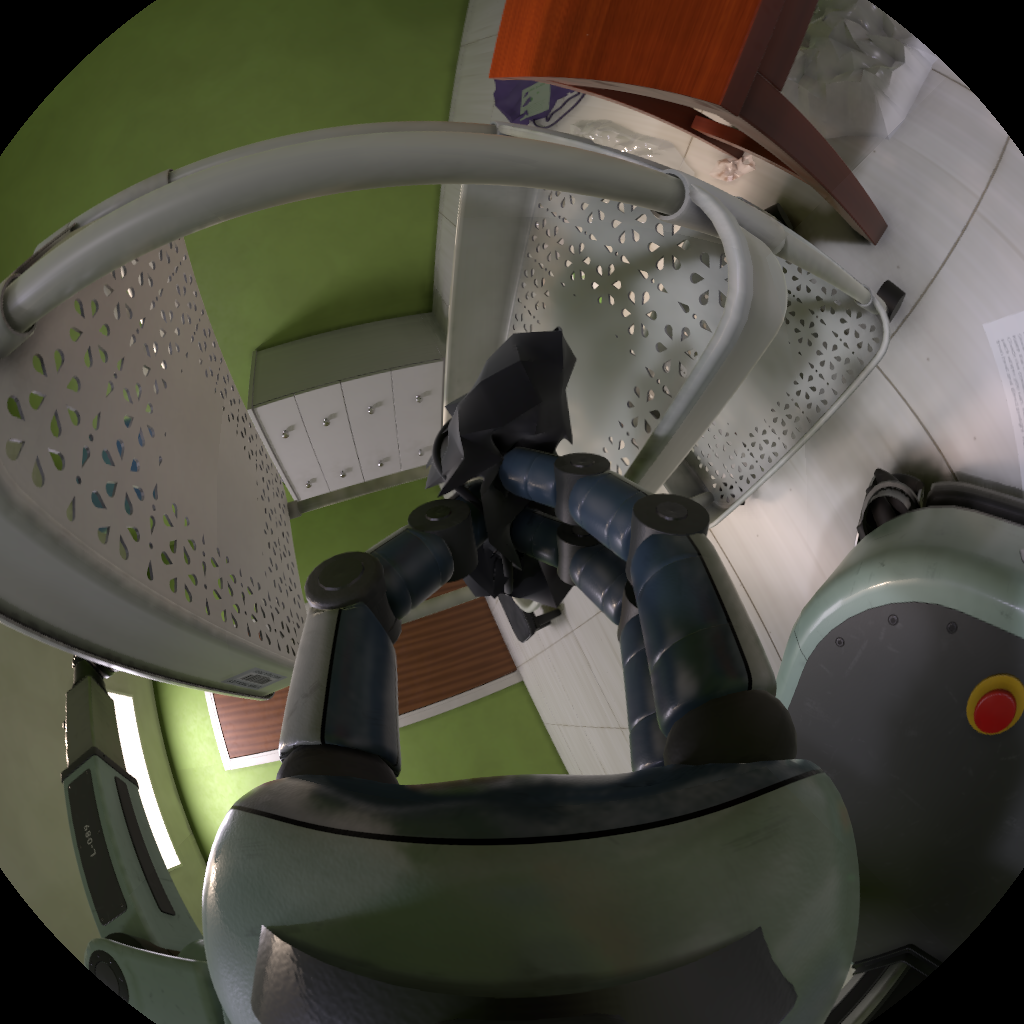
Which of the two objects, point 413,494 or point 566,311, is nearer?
point 566,311

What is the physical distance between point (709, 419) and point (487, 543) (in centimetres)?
12.3

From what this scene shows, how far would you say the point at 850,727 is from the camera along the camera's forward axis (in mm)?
173

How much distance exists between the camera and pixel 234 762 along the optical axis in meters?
1.518

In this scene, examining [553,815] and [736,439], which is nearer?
[553,815]

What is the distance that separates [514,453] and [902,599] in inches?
10.00

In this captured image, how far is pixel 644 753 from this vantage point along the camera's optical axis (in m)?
0.056

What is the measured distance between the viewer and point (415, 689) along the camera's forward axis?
6.676ft

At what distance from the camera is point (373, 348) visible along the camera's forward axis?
1.529m

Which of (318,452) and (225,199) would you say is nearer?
(225,199)

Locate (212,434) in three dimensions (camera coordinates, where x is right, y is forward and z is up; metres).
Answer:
(-0.201, 0.193, 0.052)

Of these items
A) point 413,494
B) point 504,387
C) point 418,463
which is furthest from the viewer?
point 413,494

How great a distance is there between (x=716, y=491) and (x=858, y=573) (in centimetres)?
32.3

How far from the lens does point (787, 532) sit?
1.480ft

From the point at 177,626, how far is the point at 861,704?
0.421 meters

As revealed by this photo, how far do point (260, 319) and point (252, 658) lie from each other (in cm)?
179.9

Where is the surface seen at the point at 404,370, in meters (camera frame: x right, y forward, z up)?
(-0.463, 1.497, 0.609)

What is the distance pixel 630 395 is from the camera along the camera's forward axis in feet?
0.743

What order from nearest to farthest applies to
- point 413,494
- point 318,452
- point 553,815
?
1. point 553,815
2. point 318,452
3. point 413,494

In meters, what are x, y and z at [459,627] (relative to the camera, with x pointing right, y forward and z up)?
(-0.331, 2.280, -0.728)

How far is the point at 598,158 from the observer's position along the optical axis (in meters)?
0.068

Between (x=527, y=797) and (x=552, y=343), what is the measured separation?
106 mm

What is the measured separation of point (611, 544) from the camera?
87 mm
